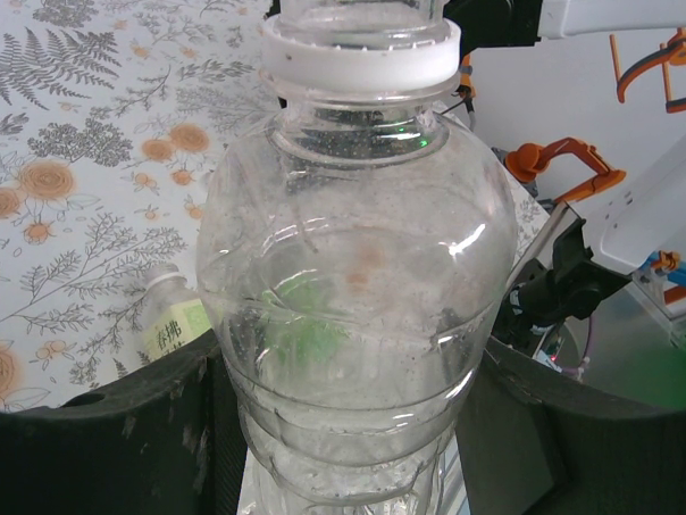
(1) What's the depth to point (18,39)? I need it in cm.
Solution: Point (18,39) sits about 44.8 centimetres away.
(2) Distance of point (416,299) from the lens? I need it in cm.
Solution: Somewhere near 7.5 centimetres.
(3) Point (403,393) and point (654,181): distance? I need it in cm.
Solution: I get 44.2 centimetres.
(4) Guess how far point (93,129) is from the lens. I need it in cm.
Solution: It's 43.7 centimetres away.
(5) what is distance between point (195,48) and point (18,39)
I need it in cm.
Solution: 18.6 centimetres or so.
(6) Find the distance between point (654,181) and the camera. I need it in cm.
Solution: Point (654,181) sits about 41.0 centimetres away.
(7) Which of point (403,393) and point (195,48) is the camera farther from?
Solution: Point (195,48) is deeper.
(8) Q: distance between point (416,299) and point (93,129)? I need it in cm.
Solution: The distance is about 46.4 centimetres.
